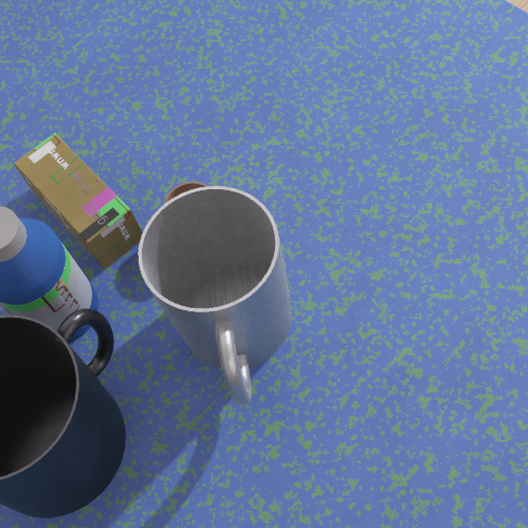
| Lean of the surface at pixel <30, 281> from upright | 32° |
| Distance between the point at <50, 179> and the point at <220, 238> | 134 millimetres |
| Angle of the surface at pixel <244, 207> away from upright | 1° |
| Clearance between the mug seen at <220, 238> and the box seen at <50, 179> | 55 millimetres |
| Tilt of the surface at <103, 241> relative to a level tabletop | 90° |
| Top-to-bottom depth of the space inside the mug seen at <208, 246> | 95 millimetres |
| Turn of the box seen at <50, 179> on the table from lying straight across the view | 49° |
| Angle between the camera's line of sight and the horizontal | 62° |
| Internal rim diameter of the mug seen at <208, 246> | 77 millimetres |
